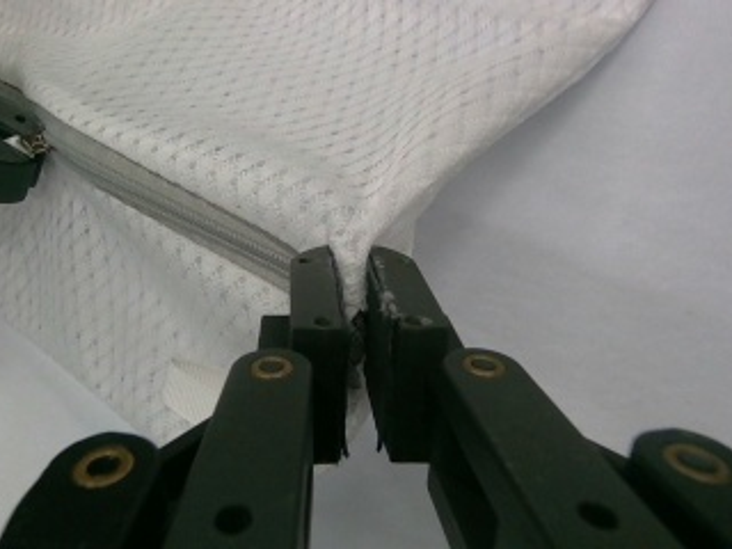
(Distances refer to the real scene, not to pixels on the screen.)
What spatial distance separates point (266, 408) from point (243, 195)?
0.071m

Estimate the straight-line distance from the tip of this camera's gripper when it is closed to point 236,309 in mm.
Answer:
33

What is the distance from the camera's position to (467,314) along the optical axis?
0.144 m

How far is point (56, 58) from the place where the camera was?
18.3cm

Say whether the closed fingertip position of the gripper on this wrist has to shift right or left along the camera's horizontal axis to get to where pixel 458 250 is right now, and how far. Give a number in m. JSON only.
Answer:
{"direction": "right", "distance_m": 0.029}

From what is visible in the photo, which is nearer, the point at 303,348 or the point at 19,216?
the point at 303,348

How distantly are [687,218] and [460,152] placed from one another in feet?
0.219

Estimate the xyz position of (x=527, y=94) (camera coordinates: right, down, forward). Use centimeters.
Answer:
(4.3, -4.8, 13.8)

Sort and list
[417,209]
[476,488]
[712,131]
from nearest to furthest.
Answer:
[476,488]
[417,209]
[712,131]

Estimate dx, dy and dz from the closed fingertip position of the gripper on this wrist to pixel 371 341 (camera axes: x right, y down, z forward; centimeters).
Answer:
(0.3, 0.6, -2.2)

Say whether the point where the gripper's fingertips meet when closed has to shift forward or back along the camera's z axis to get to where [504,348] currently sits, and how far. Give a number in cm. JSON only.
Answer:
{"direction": "forward", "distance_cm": 2.7}

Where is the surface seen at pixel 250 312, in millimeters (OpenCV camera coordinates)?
(-28, 9, 120)

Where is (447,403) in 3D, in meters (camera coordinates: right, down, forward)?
(0.011, 0.018, 0.070)

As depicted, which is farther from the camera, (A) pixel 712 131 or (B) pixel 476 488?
(A) pixel 712 131

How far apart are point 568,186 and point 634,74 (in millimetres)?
42

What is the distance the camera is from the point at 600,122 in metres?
0.155

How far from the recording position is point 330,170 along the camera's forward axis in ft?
0.434

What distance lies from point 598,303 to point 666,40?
8.5 cm

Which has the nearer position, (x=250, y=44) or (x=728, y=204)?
(x=728, y=204)

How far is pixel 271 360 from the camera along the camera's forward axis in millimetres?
71

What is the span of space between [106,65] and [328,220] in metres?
0.132

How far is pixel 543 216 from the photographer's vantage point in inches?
5.91

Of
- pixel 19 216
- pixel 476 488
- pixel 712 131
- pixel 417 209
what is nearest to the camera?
pixel 476 488

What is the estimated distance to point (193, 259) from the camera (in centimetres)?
13.0

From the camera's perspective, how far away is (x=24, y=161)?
132 millimetres

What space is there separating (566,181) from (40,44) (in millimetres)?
211

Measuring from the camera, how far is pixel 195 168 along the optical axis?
0.125 m
